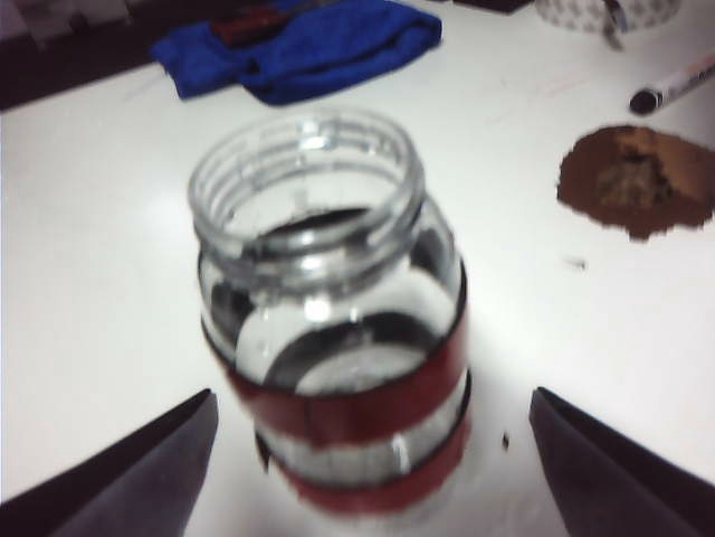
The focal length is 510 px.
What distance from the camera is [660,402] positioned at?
185mm

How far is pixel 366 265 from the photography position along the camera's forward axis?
0.090 metres

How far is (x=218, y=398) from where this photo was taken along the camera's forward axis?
0.692ft

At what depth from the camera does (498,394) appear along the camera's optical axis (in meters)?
0.195

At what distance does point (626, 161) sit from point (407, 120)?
140 mm

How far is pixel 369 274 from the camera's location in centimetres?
9.1

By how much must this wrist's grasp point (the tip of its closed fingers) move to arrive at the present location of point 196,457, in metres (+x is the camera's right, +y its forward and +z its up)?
(-0.023, 0.001, 0.001)

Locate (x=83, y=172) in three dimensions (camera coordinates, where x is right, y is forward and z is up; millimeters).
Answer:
(-197, 359, 67)

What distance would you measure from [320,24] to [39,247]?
27.2 centimetres

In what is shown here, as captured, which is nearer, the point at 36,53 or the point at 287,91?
the point at 287,91

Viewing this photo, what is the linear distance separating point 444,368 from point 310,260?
0.126 feet

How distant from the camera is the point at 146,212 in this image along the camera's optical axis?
0.314 metres

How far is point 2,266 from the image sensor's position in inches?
11.63

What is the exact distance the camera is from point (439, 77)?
15.43 inches

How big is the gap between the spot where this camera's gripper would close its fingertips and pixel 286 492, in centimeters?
9.5

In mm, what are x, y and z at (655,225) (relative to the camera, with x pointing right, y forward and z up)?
(142, 249, 21)

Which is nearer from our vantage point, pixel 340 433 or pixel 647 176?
pixel 340 433

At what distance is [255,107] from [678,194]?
291 millimetres

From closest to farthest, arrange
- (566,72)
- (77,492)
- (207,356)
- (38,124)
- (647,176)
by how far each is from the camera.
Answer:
1. (77,492)
2. (207,356)
3. (647,176)
4. (566,72)
5. (38,124)

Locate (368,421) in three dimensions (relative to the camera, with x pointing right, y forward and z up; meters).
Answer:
(0.001, 0.104, -0.031)

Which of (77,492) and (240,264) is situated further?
(240,264)

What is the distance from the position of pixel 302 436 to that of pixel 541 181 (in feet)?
0.737

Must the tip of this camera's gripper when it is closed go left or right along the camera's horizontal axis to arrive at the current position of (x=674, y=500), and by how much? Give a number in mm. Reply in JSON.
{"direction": "right", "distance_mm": 49}

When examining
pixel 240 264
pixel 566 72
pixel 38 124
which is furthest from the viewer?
pixel 38 124

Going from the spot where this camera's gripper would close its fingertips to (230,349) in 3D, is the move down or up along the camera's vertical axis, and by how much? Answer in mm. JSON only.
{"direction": "up", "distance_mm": 21}

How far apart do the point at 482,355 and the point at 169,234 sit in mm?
191

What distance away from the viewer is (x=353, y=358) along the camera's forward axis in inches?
3.77
